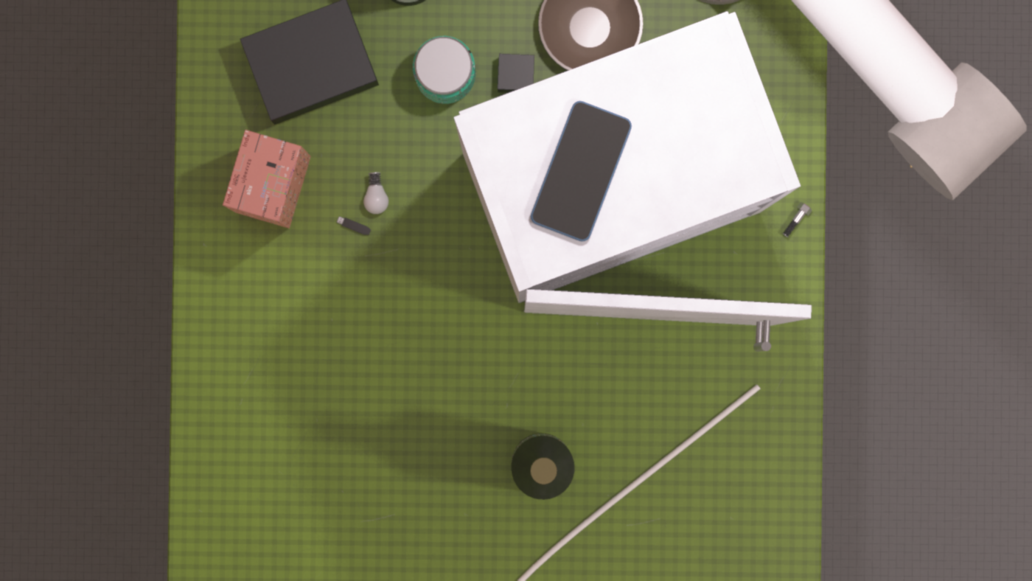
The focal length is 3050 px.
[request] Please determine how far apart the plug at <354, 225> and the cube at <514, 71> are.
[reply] 0.9ft
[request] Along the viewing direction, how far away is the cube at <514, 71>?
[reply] 12.5ft
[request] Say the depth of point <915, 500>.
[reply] 14.8ft
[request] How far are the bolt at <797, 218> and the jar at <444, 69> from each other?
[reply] 1.6ft
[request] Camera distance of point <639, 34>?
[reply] 12.4ft
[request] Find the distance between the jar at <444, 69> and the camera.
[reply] 12.2ft
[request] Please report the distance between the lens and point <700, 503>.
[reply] 12.6ft
